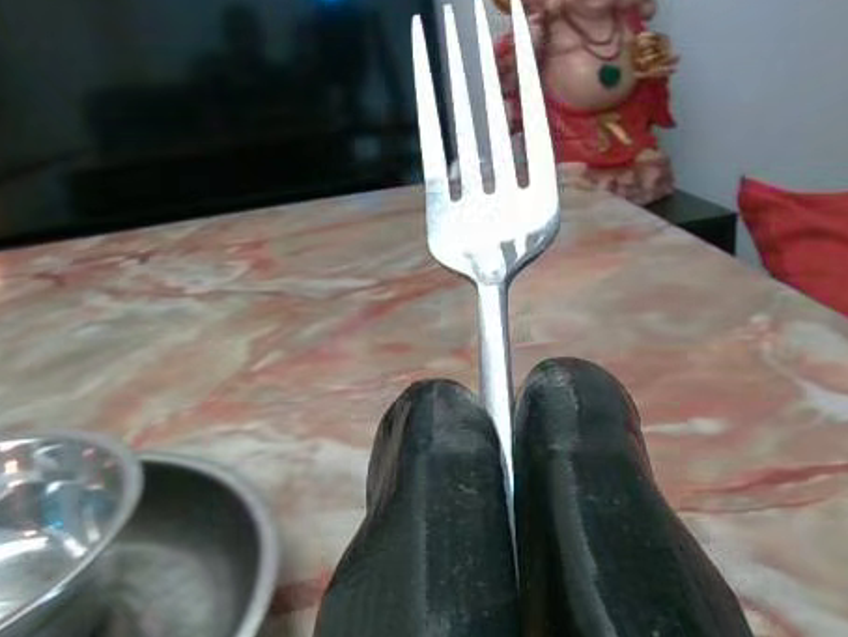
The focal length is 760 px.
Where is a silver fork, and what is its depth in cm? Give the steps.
Position in the image: (484, 232)
Endpoints: (435, 256), (546, 247)
Size in the image = √((546 - 435)² + (256 - 247)²) = 111 px
True size ≈ 1.9 cm
Depth = focal length · true size / size in the image = 760 · 1.9 / 111 = 13.0 cm
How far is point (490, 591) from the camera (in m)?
0.064
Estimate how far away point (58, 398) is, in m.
0.489
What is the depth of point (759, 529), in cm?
28.7
